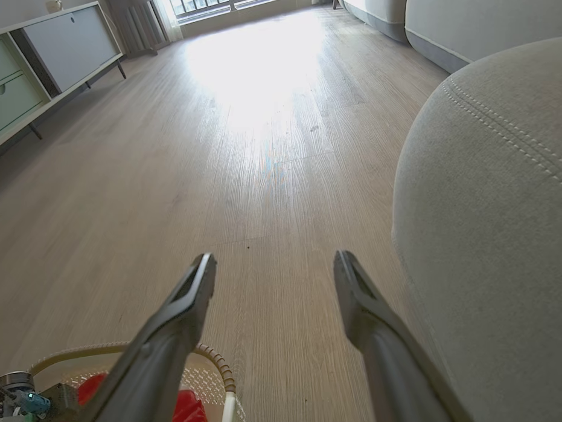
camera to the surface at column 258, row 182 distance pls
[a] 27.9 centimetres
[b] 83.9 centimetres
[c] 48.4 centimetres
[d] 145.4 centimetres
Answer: b
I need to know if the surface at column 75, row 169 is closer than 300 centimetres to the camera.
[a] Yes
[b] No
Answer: a
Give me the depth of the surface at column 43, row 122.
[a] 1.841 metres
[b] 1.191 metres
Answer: a
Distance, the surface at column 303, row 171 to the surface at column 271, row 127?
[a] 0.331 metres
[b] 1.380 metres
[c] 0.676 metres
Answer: a
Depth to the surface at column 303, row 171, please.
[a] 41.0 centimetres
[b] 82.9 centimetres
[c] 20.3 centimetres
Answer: b
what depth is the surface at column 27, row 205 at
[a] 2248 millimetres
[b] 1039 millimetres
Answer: b
